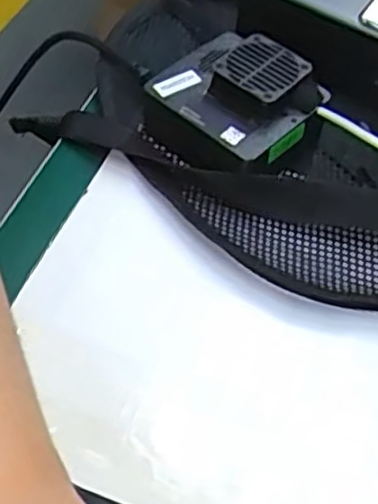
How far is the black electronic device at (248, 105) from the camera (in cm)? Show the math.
Edge pixels: (184, 56), (300, 139)
True size ≈ 7.6 cm
Size in the image = √((300 − 184)² + (139 − 56)²) = 143 px
Focal length ≈ 700 px
Depth = focal length × true size ÷ size in the image = 700 × 7.6 ÷ 143 = 37.2 cm
